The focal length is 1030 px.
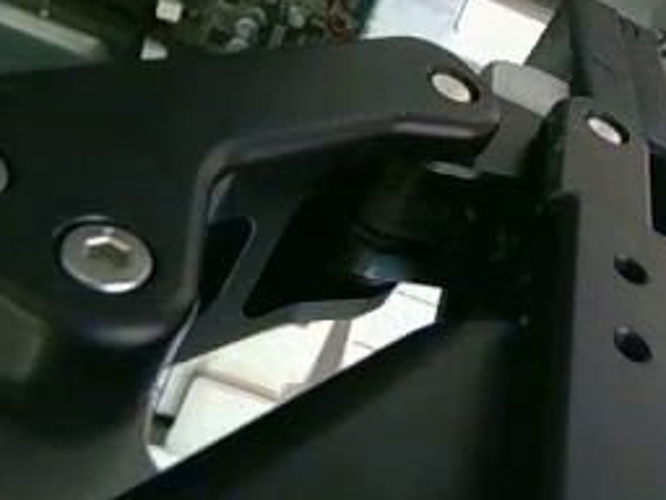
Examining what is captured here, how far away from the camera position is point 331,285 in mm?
110

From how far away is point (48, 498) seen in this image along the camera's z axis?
0.241 feet

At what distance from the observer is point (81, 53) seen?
0.40 metres

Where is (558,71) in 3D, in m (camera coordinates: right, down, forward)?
(0.031, -0.025, 0.140)

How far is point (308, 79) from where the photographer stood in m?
0.10

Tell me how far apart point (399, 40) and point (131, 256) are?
0.163 feet

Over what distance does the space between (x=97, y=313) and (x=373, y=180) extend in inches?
1.61

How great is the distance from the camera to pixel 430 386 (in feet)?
0.27

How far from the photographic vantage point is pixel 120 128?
8.8 centimetres

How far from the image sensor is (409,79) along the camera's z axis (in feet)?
0.36

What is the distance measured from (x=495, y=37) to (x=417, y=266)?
11.40 inches

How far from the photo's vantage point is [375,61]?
0.363 feet

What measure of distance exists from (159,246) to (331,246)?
34 millimetres

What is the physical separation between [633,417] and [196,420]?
22.2cm

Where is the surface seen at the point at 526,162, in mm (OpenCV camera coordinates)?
(22, -10, 114)

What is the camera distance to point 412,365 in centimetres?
8.3

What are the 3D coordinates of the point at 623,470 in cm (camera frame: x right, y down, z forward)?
(2.0, 1.5, 7.0)
